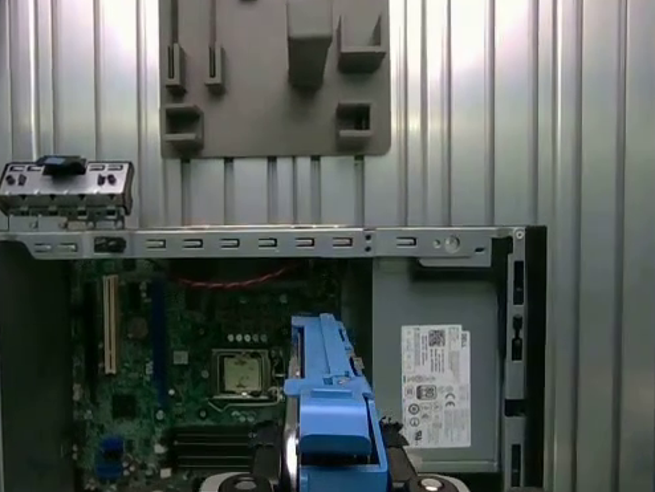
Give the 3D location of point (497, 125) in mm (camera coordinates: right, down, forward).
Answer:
(154, -110, 488)

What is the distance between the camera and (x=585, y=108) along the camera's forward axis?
0.492m

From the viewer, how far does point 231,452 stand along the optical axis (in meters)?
0.463

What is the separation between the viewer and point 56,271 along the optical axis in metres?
0.420

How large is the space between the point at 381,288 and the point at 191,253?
0.384 feet

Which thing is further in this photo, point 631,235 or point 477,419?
point 631,235

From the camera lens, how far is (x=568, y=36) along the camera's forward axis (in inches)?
19.25

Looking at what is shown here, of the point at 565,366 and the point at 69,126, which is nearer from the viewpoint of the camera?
the point at 69,126

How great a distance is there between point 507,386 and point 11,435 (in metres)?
0.316

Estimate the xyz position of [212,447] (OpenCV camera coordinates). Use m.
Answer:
(-0.103, 0.180, 0.462)

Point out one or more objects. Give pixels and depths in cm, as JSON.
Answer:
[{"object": "motherboard", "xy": [223, 373], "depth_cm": 45.9}]

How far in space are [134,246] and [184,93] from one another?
208 millimetres

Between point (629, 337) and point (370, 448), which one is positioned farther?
point (629, 337)

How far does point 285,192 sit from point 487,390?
0.798 ft

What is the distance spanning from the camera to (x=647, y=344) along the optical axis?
0.500 meters

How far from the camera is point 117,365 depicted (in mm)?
449

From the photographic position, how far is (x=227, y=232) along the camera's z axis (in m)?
0.306

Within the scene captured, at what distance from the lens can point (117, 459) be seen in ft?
1.498
